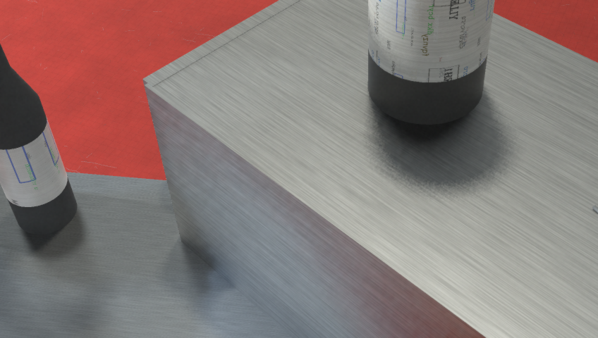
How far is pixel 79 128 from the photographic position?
93.9 centimetres

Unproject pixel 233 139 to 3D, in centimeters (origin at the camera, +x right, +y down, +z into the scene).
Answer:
(-4.9, -2.2, 62.5)

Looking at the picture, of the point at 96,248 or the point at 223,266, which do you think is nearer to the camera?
the point at 223,266

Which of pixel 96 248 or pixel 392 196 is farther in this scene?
pixel 96 248

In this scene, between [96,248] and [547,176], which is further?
[96,248]

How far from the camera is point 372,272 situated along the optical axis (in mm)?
556

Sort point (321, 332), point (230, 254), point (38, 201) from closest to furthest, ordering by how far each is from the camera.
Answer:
point (321, 332)
point (230, 254)
point (38, 201)

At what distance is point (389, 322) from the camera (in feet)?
1.890

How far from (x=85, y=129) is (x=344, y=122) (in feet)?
1.336

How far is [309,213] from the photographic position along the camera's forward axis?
57.8 cm

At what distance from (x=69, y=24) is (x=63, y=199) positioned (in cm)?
34.3

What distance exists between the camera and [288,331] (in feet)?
2.388

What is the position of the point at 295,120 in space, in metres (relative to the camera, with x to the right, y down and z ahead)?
(-0.003, -0.036, 0.636)

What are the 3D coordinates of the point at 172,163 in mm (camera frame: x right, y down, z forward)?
(-107, -5, 720)

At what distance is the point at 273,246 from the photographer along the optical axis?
65.4 centimetres

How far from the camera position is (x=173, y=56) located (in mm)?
1021

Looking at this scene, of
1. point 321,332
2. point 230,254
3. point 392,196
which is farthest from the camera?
point 230,254

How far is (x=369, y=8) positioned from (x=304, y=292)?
0.222 metres

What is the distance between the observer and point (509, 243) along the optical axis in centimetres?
54.2

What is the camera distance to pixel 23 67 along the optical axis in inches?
40.27

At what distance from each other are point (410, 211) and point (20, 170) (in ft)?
1.258

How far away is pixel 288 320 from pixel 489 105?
244 mm

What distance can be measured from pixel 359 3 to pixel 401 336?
1.005 ft
